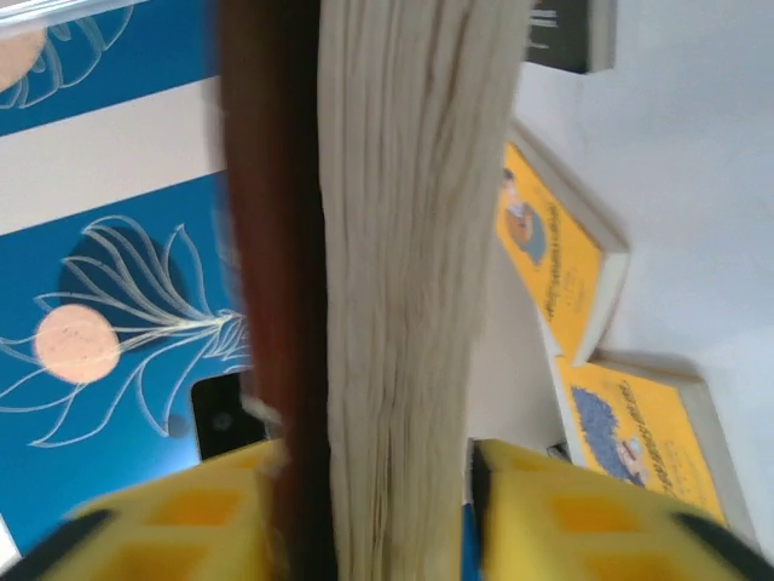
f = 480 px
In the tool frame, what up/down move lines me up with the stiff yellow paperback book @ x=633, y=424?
18.9 centimetres down

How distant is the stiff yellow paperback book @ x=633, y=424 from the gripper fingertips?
about 34.6 centimetres

